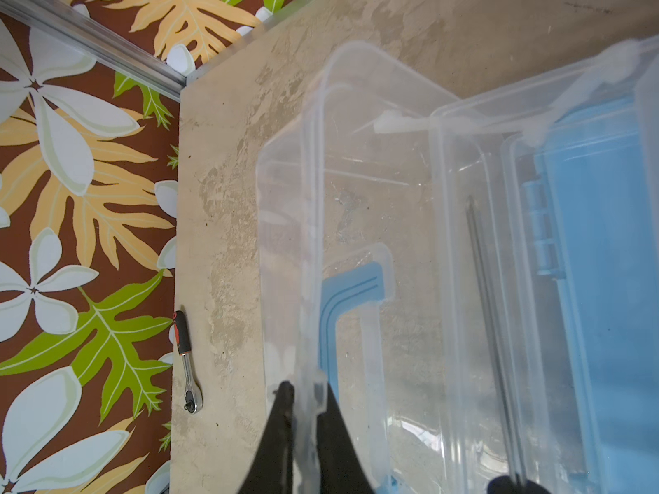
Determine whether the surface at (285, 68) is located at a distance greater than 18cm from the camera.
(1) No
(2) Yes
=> 2
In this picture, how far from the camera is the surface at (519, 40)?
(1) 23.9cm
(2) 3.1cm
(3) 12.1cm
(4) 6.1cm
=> 1
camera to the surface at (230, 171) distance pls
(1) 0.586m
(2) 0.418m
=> 2
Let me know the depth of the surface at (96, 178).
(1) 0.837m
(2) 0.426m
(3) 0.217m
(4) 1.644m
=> 2
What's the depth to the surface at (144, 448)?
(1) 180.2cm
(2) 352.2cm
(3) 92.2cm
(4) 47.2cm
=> 4
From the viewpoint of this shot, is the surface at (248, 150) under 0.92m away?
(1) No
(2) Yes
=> 2
